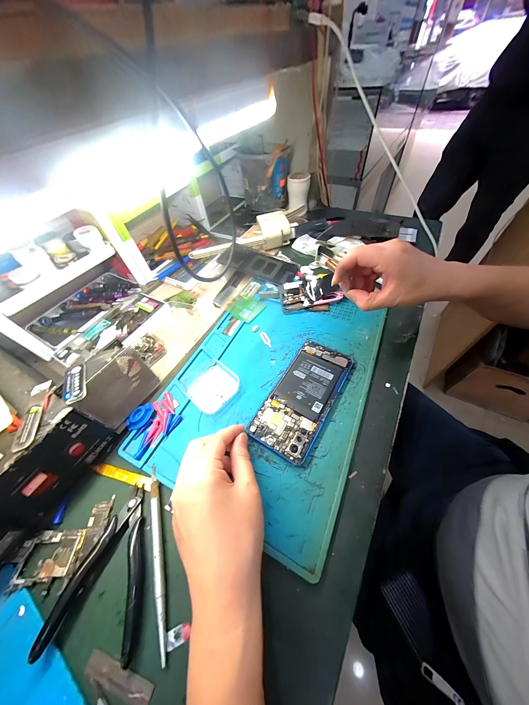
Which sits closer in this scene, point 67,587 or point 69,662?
point 69,662

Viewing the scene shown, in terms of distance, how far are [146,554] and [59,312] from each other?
0.442 m

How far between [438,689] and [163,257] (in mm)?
737

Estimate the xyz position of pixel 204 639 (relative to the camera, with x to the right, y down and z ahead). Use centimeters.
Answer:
(-3.7, 17.8, 13.8)

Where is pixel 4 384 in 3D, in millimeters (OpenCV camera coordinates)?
(-274, 33, 236)

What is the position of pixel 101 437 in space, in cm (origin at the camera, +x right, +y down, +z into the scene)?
(-18.4, 9.6, 25.3)

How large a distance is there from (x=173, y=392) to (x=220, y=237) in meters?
0.401

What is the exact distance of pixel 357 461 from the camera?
24.3 centimetres

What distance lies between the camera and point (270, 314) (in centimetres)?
38.1

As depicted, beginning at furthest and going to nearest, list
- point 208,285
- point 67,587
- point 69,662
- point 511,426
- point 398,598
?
point 511,426 → point 208,285 → point 398,598 → point 67,587 → point 69,662

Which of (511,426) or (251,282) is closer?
(251,282)

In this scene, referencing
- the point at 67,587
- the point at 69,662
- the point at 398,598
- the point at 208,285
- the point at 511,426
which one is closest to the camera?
the point at 69,662

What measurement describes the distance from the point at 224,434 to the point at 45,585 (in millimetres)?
203

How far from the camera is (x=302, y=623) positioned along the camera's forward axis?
178 millimetres

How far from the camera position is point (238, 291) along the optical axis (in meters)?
0.412

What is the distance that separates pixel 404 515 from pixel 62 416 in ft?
1.624

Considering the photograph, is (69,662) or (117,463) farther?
(117,463)

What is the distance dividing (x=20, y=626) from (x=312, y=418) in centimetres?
31.1

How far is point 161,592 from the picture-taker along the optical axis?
7.53 inches

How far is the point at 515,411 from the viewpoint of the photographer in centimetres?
89.4

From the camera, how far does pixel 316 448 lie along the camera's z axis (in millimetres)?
252

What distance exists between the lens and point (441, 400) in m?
1.031

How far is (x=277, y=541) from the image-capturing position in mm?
208
